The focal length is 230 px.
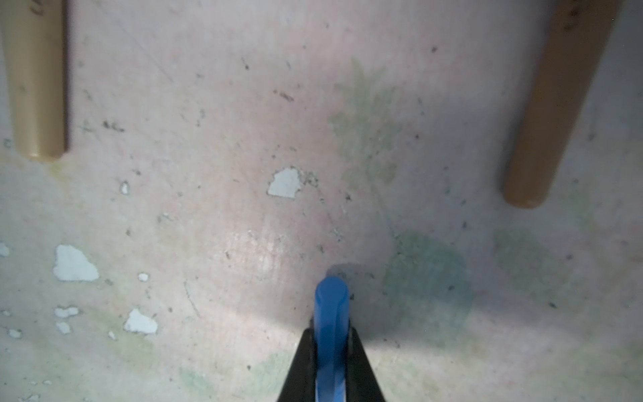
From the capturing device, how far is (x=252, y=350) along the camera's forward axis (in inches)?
4.07

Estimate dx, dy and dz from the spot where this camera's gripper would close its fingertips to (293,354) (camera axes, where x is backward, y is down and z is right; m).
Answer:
(-0.008, 0.010, -0.014)

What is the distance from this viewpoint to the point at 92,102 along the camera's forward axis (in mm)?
74

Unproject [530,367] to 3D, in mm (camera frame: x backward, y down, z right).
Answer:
(-94, 61, 84)

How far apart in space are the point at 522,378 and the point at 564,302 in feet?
0.124

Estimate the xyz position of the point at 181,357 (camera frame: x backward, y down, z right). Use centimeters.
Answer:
(-10.8, 6.6, -7.0)

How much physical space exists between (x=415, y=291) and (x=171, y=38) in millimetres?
112

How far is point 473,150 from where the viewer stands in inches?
2.73

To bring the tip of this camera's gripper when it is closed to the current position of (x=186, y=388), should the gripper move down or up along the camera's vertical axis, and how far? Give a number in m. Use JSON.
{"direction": "down", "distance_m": 0.034}

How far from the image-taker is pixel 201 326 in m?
0.101

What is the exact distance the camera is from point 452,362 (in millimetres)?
96

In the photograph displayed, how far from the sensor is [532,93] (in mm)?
62

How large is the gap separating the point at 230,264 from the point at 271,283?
1.8 cm

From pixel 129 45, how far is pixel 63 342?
13.7 centimetres

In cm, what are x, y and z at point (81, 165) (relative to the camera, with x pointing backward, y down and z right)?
(-8.2, -1.5, -8.9)

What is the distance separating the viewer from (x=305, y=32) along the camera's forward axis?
0.207ft

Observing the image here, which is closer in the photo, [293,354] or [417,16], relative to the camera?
[417,16]

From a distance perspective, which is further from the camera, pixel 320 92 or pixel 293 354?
pixel 293 354

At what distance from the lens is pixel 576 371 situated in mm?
92

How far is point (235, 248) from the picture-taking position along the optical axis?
8.7 centimetres

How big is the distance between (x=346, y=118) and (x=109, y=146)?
8.2 centimetres

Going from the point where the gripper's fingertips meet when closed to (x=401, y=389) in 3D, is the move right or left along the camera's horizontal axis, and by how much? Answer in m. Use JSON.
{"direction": "right", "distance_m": 0.035}

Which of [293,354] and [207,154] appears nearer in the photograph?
[207,154]

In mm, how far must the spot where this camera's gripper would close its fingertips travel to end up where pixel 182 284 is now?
64
